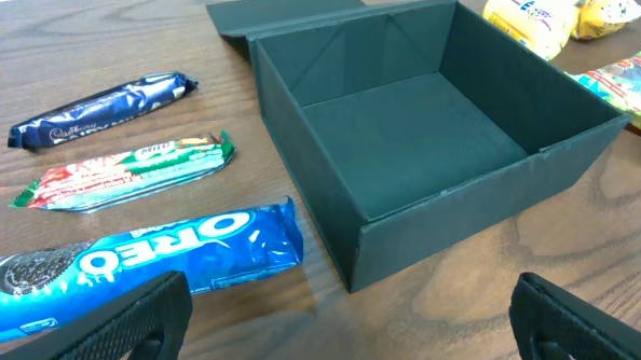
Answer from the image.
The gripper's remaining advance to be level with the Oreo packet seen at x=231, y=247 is 9 centimetres.
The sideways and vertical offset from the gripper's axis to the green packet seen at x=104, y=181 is 17 centimetres to the left and 4 centimetres down.
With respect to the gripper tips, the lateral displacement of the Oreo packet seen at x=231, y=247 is 7 centimetres to the left.
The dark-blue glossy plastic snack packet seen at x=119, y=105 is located 29 centimetres from the end effector's fingertips.
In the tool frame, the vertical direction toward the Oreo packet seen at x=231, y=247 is down.
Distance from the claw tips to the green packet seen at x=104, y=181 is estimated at 22 centimetres.
